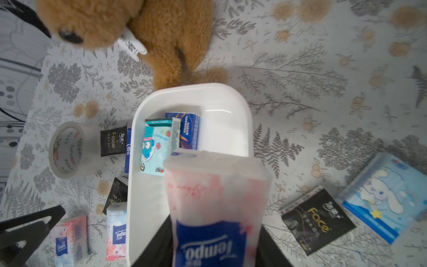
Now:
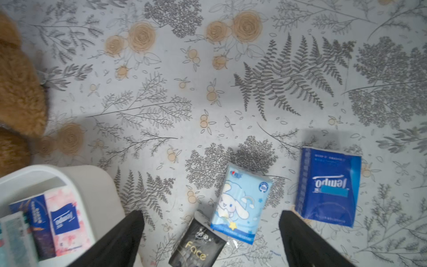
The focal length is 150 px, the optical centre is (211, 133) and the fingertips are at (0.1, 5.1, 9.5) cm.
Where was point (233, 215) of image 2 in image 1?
[381, 204]
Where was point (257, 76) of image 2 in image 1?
out of view
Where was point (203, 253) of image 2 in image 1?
[326, 226]
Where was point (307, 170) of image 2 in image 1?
out of view
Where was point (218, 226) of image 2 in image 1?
[355, 207]
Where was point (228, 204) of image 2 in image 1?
[377, 190]
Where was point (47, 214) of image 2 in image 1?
[192, 130]
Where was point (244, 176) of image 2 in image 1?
[411, 169]
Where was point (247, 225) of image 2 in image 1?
[397, 221]
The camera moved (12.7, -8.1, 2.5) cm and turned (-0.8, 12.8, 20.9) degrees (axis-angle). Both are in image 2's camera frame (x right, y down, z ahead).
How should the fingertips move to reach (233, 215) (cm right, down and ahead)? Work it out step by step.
Match in image 1: (381, 204)
Lens distortion: small
Without the rotation = (381, 204) rotated by (0.8, -12.8, -20.9) degrees = (329, 141)
Disparity in x = 329 - 233 = 96 px
Pixels from centre = 329 - 211 = 118 px
Depth = (focal length * move right - pixels from centre * move ahead) / disparity = (150 * 12.7 - 118 * 2.5) / 96 = (1905 - 295) / 96 = 1610 / 96 = 16.8 cm
Right of the camera: about 2.5 cm
Down from the camera: about 8.7 cm
Offset = (right, down, depth) - fingertips = (2.5, 8.7, 16.8) - (0.1, 5.1, 9.5) = (2.4, 3.6, 7.3) cm
If I closed now, would that point be between the fingertips? no
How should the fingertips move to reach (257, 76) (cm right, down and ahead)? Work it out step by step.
Match in image 1: out of view, so can't triangulate
Depth by eye: about 19.8 cm
Right of the camera: about 6.1 cm
Down from the camera: about -7.0 cm
Offset = (right, down, depth) - fingertips = (6.1, -7.0, 19.8) - (0.1, 5.1, 9.5) = (6.0, -12.1, 10.3) cm
If I closed now, would that point be between the fingertips? no
